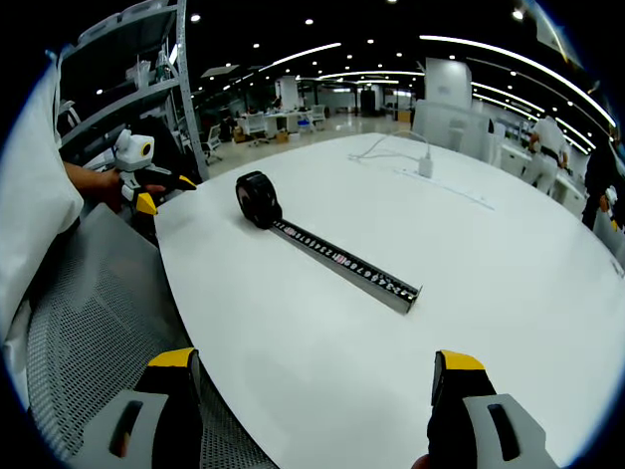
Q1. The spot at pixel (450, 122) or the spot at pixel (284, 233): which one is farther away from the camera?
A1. The spot at pixel (450, 122).

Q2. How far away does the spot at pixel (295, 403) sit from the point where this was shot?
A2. About 12.8cm.

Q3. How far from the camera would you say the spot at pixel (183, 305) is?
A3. About 21.6cm.

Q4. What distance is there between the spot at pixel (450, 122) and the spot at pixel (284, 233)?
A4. About 110.6cm.

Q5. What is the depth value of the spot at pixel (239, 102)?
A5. About 474.1cm.

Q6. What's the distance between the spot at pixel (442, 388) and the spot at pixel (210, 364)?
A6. About 19.1cm.

